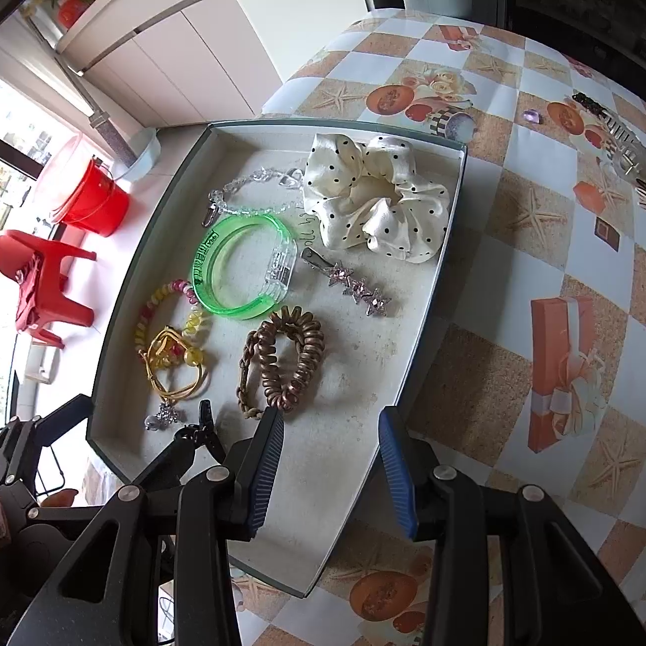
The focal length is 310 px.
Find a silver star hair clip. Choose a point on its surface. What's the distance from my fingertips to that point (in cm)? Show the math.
Where the fingertips would meet: pixel (331, 423), depth: about 12.9 cm
Silver star hair clip: pixel (338, 274), depth: about 17.8 cm
Forward = object depth - fingertip depth = 17.8 - 12.9 = 4.9 cm
Right of the fingertips: about 0.4 cm
Down from the fingertips: about -7.5 cm
Straight-line distance = sqrt(forward^2 + right^2 + down^2) = sqrt(4.9^2 + 0.4^2 + (-7.5)^2) = 9.0 cm
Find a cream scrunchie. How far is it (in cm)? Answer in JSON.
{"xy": [363, 191], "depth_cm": 17.1}
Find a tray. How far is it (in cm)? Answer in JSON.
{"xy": [330, 449], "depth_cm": 17.4}
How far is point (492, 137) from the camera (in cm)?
18.2
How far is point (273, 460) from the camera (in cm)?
9.9
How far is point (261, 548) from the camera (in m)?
0.168
